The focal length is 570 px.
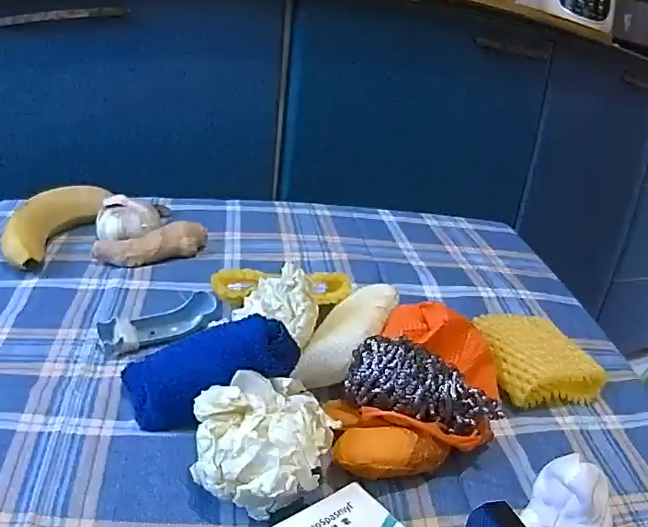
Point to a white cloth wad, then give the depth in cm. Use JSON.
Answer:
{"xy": [570, 509], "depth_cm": 19.6}

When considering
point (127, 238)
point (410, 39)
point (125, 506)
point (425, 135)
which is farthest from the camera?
point (425, 135)

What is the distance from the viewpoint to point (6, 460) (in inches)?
9.02

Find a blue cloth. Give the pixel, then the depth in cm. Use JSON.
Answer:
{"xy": [213, 372], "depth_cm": 25.3}

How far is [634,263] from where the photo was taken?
1.232 m

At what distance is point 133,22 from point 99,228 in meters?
0.315

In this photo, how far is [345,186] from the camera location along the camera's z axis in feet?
2.709

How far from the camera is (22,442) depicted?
0.796 ft

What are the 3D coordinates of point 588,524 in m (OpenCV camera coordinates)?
(0.112, 0.100, 0.196)

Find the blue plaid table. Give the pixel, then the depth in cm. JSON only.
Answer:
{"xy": [25, 450], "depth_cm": 23.9}

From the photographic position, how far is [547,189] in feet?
3.271

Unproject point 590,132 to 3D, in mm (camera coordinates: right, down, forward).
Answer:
(512, -258, 983)

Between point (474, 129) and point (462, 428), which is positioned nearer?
point (462, 428)

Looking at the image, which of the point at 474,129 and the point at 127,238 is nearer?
the point at 127,238

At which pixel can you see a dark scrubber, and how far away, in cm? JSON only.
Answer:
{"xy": [414, 385], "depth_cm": 26.3}

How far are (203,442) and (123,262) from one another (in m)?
0.236

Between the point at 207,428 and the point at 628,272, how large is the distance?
50.73 inches

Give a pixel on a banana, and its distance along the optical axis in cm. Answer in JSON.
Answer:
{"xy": [48, 220], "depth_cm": 44.0}

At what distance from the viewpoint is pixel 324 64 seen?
731 millimetres

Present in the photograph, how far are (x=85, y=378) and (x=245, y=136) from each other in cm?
49.7

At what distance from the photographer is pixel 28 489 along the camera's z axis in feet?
0.713

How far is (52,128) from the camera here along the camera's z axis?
24.54 inches
